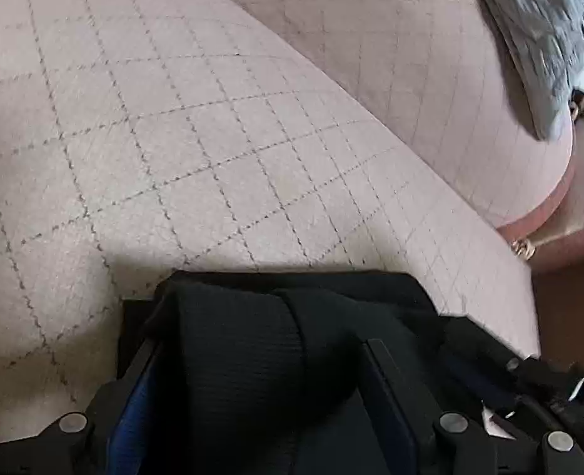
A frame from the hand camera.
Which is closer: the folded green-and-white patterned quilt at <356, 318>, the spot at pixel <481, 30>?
I don't see the folded green-and-white patterned quilt anywhere in the frame.
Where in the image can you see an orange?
There isn't an orange in this view.
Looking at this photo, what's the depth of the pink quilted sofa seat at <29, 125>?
Looks like 0.12 metres.
